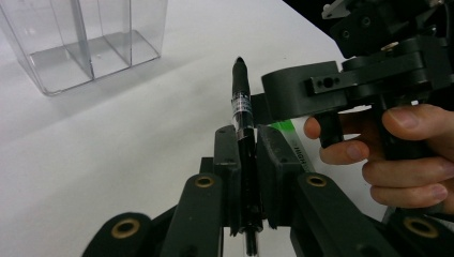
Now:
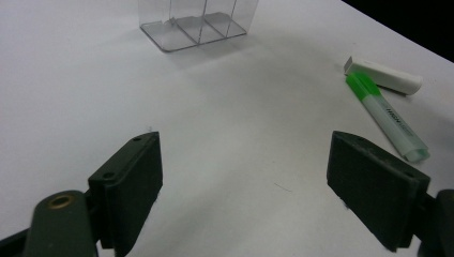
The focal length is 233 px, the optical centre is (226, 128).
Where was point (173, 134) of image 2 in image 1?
[37, 213]
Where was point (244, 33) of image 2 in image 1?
[157, 57]
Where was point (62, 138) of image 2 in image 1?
out of view
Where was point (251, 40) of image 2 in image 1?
[163, 64]
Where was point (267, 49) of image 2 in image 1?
[180, 76]
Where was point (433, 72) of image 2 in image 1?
hidden
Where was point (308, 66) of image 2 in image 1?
[225, 95]
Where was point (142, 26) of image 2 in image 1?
[19, 60]
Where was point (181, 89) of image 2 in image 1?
[60, 146]
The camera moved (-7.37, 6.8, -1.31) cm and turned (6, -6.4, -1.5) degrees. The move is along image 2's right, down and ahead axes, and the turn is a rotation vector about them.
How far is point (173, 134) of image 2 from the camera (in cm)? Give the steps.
In image 1: (37, 213)
Lens distortion: small
With the camera's turn undone = (37, 213) rotated by (-6, 6.4, 1.5) degrees = (68, 229)
Shift in x = 68 - 173 = -105 px
Pixels from centre = 68 - 226 = -158 px
Depth = (focal length * move right - pixels from centre * move ahead) / shift = (233 * (-7.37) - (-158) * (-1.31)) / (-105) = (-1717.21 - 206.98) / (-105) = -1924.19 / (-105) = 18.3 cm
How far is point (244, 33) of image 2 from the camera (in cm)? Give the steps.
In image 1: (157, 57)
Lens distortion: small
With the camera's turn undone = (157, 57) rotated by (-6, 6.4, 1.5) degrees = (187, 83)
Shift in x = 187 - 244 = -57 px
Pixels from centre = 187 - 226 = -39 px
Depth = (focal length * move right - pixels from centre * move ahead) / shift = (233 * (-7.37) - (-39) * (-1.31)) / (-57) = (-1717.21 - 51.09) / (-57) = -1768.3 / (-57) = 31.0 cm
